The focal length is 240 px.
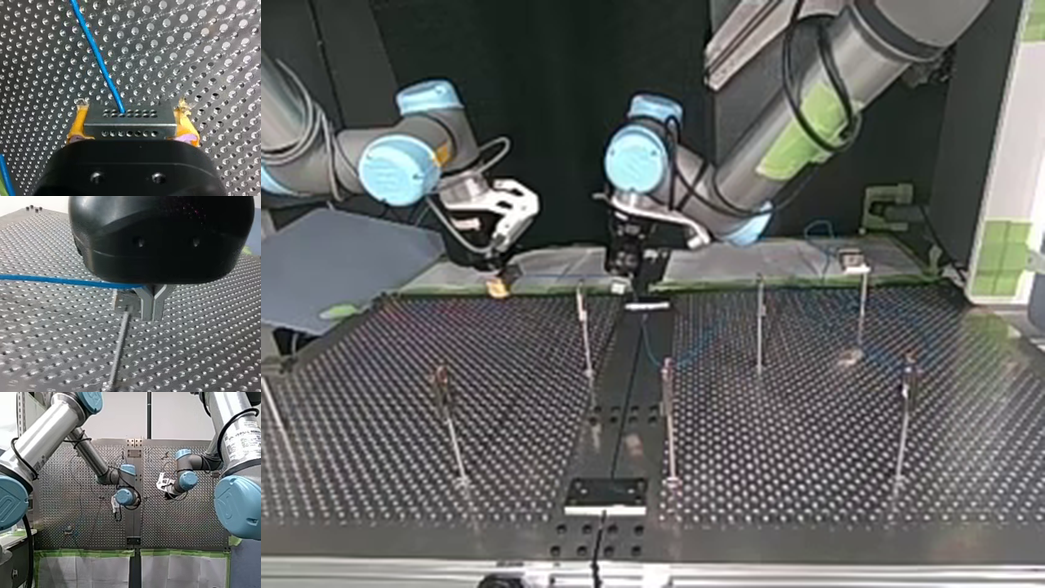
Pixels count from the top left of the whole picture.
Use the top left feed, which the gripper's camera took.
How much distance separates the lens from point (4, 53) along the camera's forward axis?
36.8 centimetres

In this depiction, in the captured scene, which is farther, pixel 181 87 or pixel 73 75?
pixel 73 75

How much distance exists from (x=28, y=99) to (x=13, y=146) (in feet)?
0.381

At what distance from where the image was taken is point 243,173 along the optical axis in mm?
332

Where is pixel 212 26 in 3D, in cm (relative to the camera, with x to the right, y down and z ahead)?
(8.9, -7.7, 26.9)

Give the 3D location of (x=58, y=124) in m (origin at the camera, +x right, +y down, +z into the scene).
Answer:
(-0.115, 0.042, 0.391)

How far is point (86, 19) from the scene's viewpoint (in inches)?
12.23

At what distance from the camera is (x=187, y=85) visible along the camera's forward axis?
0.304m

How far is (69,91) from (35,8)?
0.118 m

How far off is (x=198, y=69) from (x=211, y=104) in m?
0.049

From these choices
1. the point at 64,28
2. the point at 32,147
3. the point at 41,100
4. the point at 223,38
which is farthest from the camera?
the point at 32,147

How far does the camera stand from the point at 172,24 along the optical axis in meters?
0.280

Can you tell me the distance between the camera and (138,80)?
32.0cm

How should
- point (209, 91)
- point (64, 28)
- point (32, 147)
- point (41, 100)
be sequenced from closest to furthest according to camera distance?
point (209, 91) → point (64, 28) → point (41, 100) → point (32, 147)

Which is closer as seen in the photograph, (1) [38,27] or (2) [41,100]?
(1) [38,27]

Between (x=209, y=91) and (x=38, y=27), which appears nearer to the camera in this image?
(x=209, y=91)

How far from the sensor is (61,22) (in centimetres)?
32.2

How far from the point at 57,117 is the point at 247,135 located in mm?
273

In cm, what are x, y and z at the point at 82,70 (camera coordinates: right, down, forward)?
(-6.6, -3.9, 33.9)

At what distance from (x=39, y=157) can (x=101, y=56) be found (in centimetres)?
23.2

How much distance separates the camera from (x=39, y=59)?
353 mm

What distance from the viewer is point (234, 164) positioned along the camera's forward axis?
1.086ft

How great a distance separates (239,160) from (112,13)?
0.249 meters
